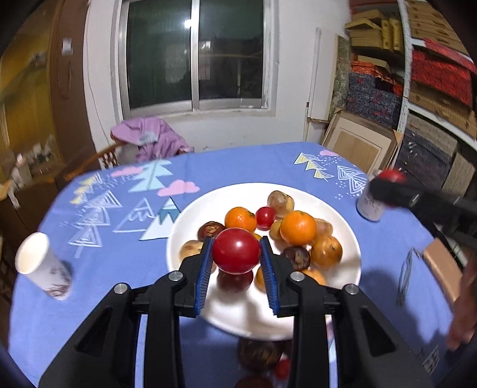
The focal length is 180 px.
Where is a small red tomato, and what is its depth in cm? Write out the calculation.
Location: (265, 214)
Edges: (265, 206), (265, 230)
Span in the image = 230 − 206 = 24 px
Real span ≈ 3.5 cm
Depth = focal length × real span ÷ span in the image = 180 × 3.5 ÷ 24 = 26.2 cm
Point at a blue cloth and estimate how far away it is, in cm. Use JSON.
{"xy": [100, 203], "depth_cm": 32.2}
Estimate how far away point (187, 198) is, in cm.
34.5
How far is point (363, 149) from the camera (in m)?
1.00
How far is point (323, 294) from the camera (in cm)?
6.3
